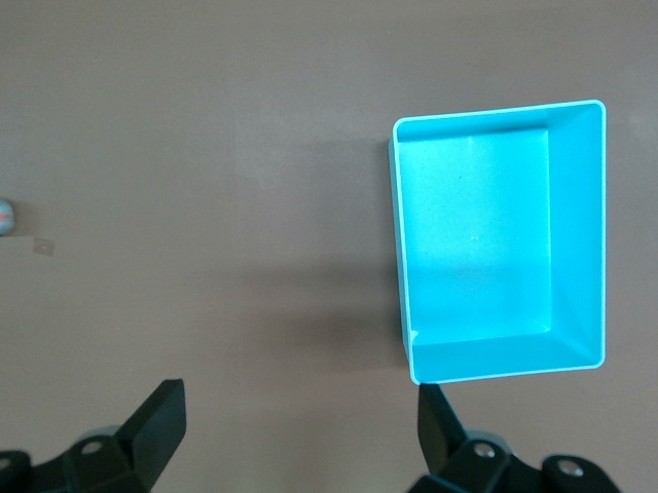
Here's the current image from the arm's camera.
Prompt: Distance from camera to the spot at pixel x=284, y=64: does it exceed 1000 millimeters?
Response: No

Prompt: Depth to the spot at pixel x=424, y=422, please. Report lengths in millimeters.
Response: 139 millimeters

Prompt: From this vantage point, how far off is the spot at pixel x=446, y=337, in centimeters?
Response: 58.1 centimeters

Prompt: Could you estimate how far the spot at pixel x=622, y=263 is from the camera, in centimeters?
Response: 57.2 centimeters

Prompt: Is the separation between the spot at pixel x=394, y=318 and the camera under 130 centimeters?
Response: Yes

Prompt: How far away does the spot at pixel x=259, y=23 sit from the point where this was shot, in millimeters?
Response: 522 millimeters

